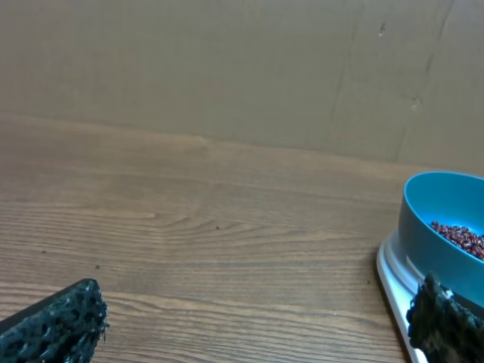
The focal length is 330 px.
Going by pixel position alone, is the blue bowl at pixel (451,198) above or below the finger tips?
above
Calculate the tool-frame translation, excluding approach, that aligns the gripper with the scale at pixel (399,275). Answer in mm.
right: 131 mm / down: 148 mm
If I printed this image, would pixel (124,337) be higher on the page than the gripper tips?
nope
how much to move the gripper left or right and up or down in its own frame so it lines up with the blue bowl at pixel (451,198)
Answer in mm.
right: 210 mm / down: 105 mm
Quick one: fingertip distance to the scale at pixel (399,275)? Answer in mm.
around 263 mm
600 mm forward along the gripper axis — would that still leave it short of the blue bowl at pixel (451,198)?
nope
